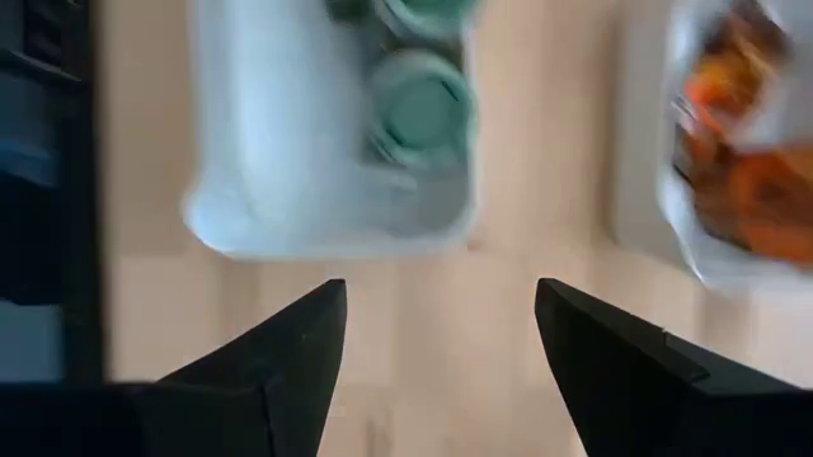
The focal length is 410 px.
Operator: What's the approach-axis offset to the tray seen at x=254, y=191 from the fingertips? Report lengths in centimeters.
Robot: about 16.2 cm
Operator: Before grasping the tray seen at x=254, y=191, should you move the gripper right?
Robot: no
